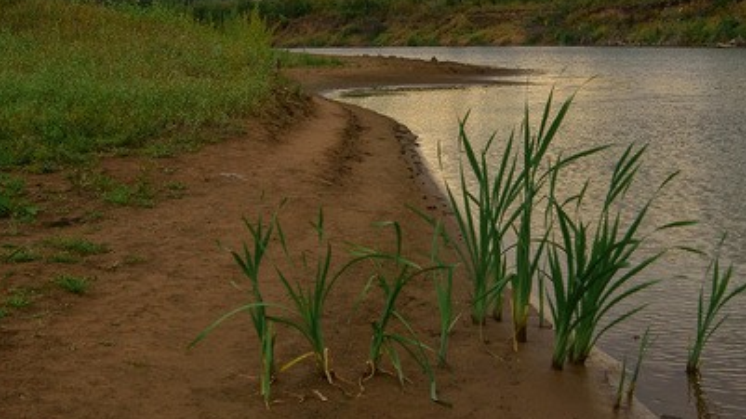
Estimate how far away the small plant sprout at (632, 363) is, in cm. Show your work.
Opposite edges: (647, 326), (622, 408)
Actual size ≈ 37.9 cm
Apparent size = √((647 - 622)² + (408 - 326)²) = 86 px
Focal length ≈ 950 px
Depth = focal length × actual size / apparent size = 950 × 37.9 / 86 = 418.7 cm
